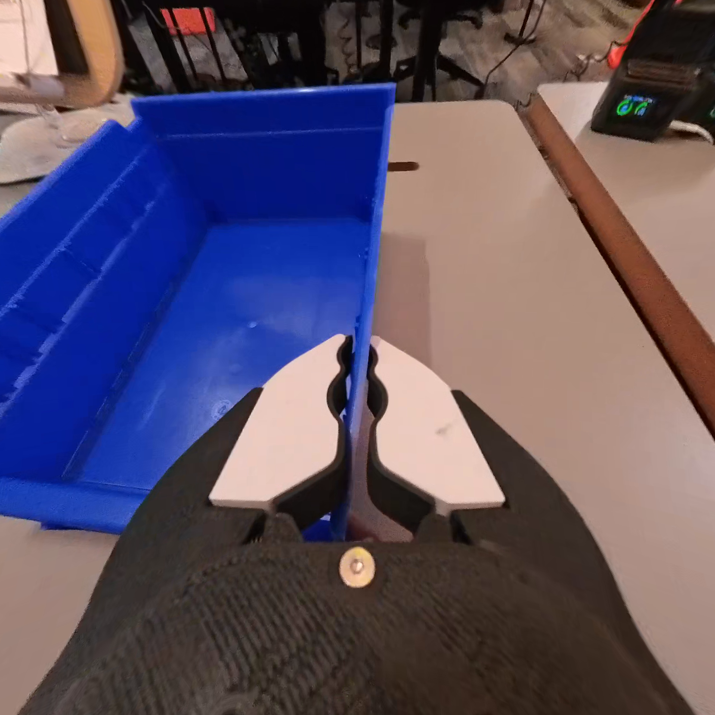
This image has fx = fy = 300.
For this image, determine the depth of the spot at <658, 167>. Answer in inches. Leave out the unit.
12.8
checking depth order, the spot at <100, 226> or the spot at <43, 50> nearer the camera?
spot at <100, 226>
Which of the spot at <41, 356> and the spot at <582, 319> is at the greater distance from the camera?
spot at <582, 319>
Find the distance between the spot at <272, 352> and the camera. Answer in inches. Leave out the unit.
9.2
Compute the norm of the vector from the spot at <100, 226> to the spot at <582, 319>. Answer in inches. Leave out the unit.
14.8
